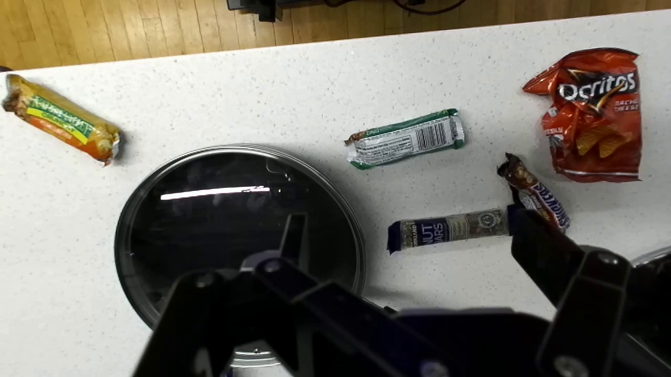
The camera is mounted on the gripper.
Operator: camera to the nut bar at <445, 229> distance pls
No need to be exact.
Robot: around 46 cm
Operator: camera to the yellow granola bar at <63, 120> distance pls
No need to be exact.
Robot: around 41 cm
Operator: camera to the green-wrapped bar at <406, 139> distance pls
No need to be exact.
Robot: around 42 cm
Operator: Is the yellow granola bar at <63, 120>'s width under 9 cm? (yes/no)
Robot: yes
